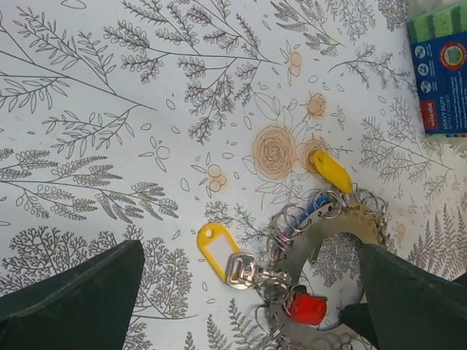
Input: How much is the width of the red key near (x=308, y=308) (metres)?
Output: approximately 0.024 metres
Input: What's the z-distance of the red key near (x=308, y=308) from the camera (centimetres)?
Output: approximately 29.3 centimetres
